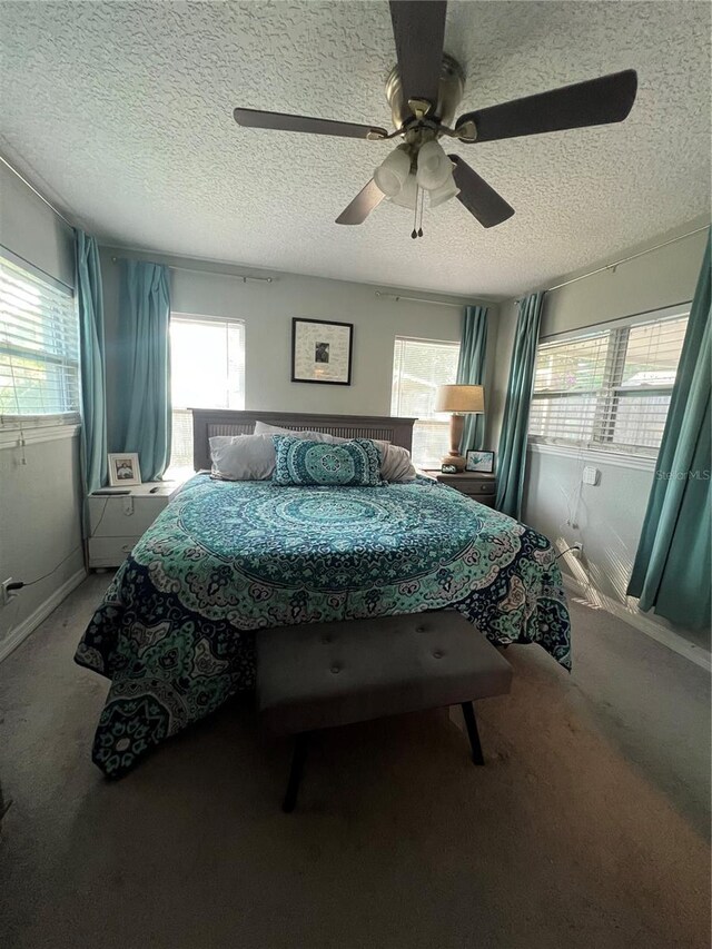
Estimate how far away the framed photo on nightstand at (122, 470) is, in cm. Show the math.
Edges: (124, 453), (124, 487)
Physical size ≈ 27.6 cm
Size in pixels = 487 - 453 = 34 px
Focal length ≈ 360 px
Distance from the camera = focal length * physical size / size in pixels = 360 * 27.6 / 34 = 292.2 cm
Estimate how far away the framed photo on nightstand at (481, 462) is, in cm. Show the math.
Edges: (465, 461), (494, 461)
Physical size ≈ 28.7 cm
Size in pixels = 494 - 465 = 29 px
Distance from the camera = focal length * physical size / size in pixels = 360 * 28.7 / 29 = 356.3 cm
